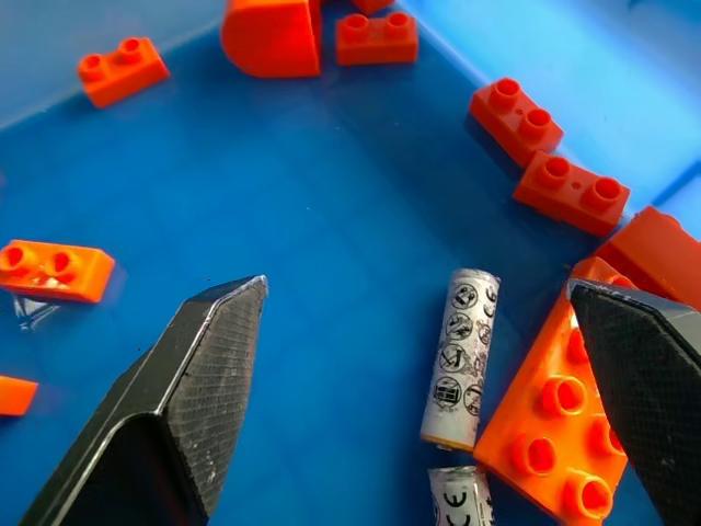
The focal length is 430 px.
From where the camera stands, is point (x=96, y=357) or point (x=530, y=464) closer?
point (x=530, y=464)
Find the depth of point (x=238, y=266).
roughly 0.159m
Point (x=332, y=54) — depth?
roughly 0.199m
how far away is point (x=602, y=486) from the camera in this shot
roughly 0.107m
what is distance of point (x=228, y=327) to the camera
roughly 0.079m
What's the range from the camera to point (x=199, y=431)?
roughly 0.066m
How far is point (x=199, y=431) located from point (x=332, y=54)?
roughly 0.182m
Please give distance of point (x=530, y=464) from point (x=238, y=266).
roughly 0.112m
